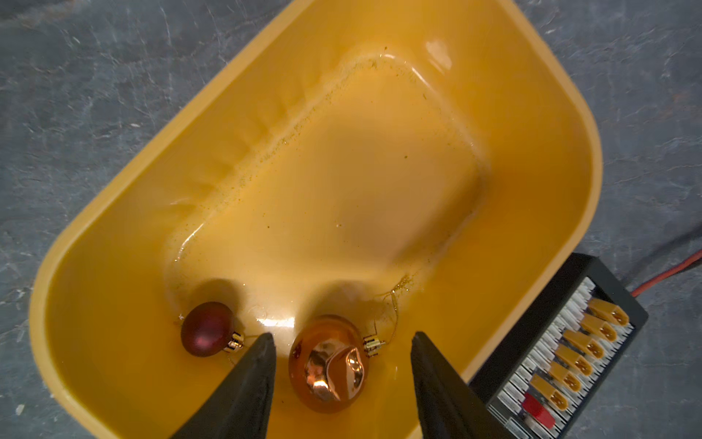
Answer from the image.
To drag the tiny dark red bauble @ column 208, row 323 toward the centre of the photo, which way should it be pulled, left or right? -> Right
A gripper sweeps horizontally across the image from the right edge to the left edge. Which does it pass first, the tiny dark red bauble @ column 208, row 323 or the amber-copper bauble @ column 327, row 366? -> The amber-copper bauble
